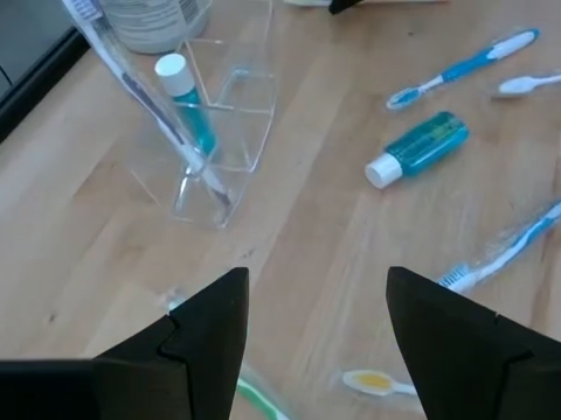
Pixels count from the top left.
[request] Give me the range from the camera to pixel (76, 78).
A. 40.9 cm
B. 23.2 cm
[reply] A
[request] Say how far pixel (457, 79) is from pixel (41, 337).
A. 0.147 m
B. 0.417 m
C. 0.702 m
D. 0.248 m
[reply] B
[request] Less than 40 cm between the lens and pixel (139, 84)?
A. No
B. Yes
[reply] B
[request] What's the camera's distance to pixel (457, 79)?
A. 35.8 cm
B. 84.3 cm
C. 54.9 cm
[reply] A
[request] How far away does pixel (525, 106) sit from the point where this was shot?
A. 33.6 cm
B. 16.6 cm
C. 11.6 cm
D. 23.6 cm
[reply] A
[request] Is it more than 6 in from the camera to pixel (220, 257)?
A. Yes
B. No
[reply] A
